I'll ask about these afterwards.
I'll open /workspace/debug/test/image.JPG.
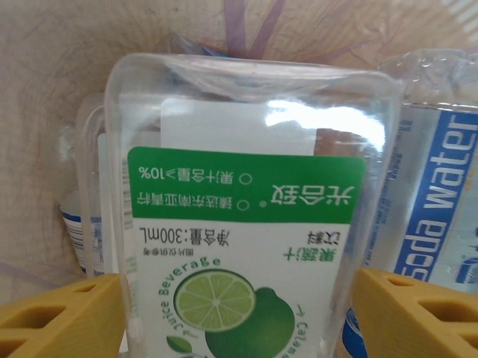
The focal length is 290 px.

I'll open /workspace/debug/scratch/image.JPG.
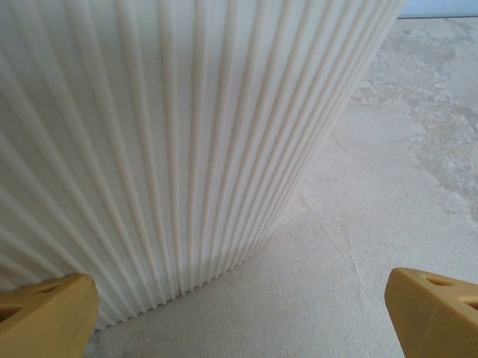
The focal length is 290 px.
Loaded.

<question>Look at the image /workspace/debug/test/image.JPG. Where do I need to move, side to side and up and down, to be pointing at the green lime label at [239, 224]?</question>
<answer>0.0 in to the right and 1.2 in up</answer>
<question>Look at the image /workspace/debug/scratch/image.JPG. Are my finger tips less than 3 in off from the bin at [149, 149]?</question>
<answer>yes</answer>
